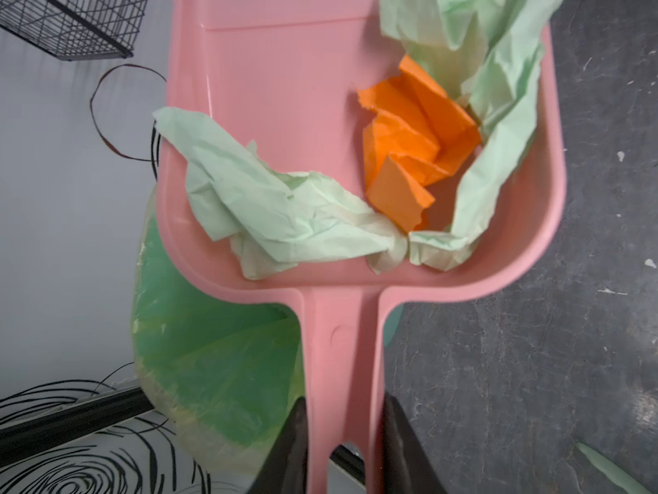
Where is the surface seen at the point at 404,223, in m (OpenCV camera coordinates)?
(0.029, -0.008, 0.103)

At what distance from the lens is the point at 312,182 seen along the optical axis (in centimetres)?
10.5

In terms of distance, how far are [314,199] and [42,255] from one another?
0.442 meters

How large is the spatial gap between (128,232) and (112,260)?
44mm

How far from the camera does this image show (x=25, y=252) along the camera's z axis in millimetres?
358

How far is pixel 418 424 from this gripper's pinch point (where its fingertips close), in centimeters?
36.0

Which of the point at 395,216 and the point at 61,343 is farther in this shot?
the point at 61,343

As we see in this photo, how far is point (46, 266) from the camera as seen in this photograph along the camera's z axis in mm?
376

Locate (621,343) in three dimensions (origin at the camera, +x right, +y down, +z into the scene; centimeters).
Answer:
(32.5, 10.0, 28.1)

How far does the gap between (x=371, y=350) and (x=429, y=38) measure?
10.1 cm

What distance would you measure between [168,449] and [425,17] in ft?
1.853

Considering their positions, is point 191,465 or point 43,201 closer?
point 43,201

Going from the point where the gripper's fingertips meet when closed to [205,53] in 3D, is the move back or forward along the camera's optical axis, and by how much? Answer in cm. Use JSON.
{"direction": "forward", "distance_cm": 3.3}

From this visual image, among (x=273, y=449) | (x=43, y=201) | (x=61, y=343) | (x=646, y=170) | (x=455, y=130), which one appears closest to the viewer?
(x=273, y=449)

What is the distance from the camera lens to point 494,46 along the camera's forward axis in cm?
8.6

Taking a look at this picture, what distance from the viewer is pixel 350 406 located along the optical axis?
0.268ft

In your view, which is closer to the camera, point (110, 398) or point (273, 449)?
point (273, 449)

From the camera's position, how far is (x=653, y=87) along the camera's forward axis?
0.942 ft

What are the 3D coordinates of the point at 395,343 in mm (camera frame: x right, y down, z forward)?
(101, 136, 407)

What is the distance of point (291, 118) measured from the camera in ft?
0.398

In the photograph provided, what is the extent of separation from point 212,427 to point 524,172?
24.8cm

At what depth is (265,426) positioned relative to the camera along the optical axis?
0.207 meters

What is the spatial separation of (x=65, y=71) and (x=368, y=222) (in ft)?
1.440

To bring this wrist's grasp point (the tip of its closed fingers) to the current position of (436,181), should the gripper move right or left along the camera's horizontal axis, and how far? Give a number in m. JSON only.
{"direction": "right", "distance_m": 0.036}

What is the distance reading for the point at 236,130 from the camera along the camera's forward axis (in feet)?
0.414

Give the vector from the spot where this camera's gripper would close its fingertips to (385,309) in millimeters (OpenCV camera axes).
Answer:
(11, -35, -12)

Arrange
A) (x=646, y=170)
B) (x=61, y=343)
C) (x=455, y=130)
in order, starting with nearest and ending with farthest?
(x=455, y=130) < (x=646, y=170) < (x=61, y=343)
